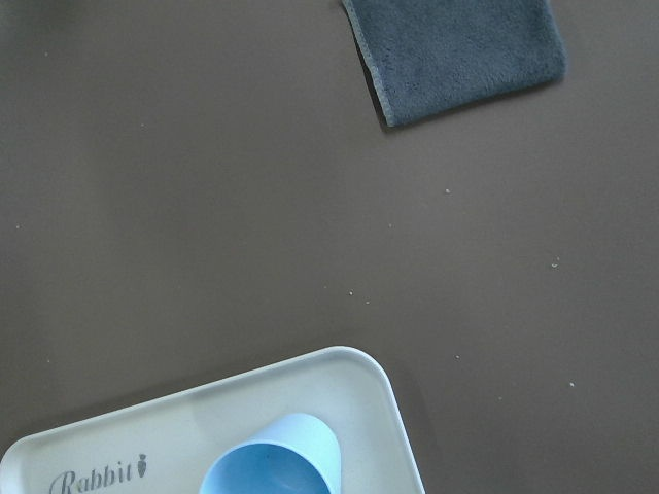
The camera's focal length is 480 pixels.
Question: Depth of pixel (178,200) from the viewer in metres?
Answer: The camera is separated from pixel (178,200) by 0.357 metres.

Question: Depth of pixel (591,289) from the viewer in metres?
Answer: The camera is separated from pixel (591,289) by 0.307 metres.

Question: Depth of pixel (442,326) from the viewer in metres?
Answer: The camera is separated from pixel (442,326) by 0.322 metres.

Question: Depth of pixel (32,196) from the viewer in metres?
Answer: The camera is separated from pixel (32,196) by 0.378 metres.

Question: Depth of pixel (136,303) from the viewer in metres?
Answer: The camera is separated from pixel (136,303) by 0.359 metres.

